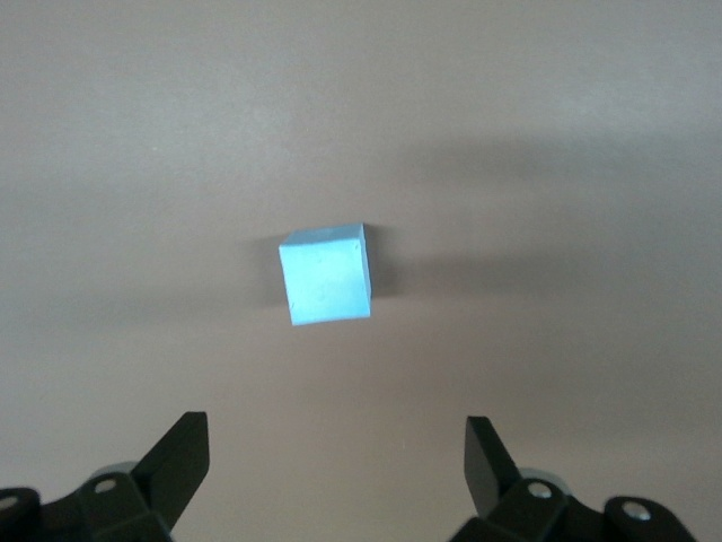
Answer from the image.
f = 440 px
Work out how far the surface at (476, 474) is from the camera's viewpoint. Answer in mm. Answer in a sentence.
Along the camera's viewing axis, the surface at (476, 474) is 137 mm out.

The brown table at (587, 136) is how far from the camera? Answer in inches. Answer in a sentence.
The estimated depth of the brown table at (587, 136) from the camera is 13.3 in.

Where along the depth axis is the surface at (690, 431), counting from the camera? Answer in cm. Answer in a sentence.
The camera is separated from the surface at (690, 431) by 41.1 cm.

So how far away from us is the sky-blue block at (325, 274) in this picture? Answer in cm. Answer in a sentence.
The camera is separated from the sky-blue block at (325, 274) by 31.5 cm.

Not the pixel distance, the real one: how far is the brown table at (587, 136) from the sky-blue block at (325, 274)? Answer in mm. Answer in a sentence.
The brown table at (587, 136) and the sky-blue block at (325, 274) sit about 230 mm from each other.

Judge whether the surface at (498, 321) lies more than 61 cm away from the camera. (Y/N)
N.

